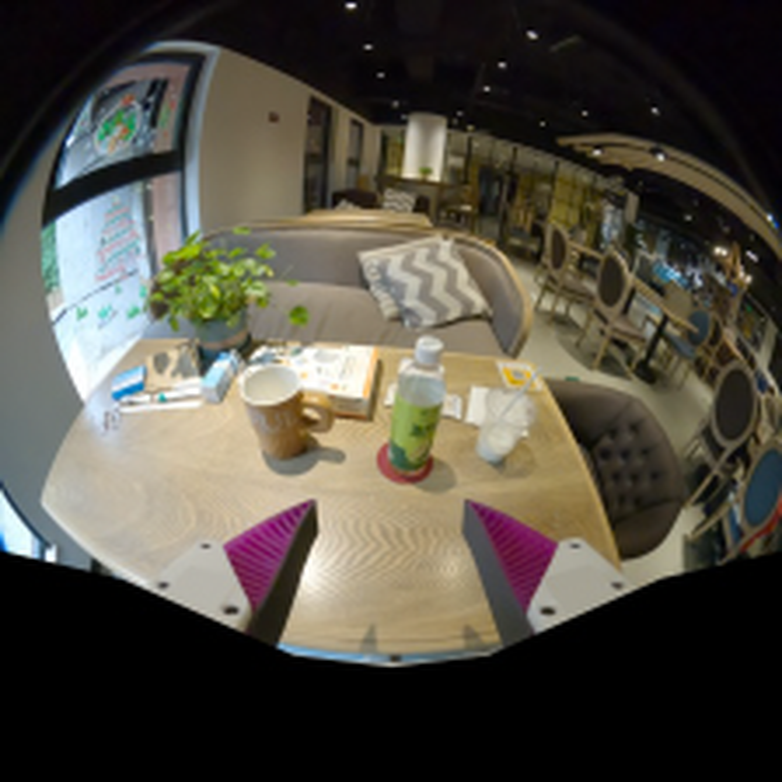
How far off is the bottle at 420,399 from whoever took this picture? 35.8cm
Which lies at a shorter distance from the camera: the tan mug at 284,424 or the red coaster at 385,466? the tan mug
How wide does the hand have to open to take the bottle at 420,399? 5.5cm
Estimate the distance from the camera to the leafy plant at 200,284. 50.3cm
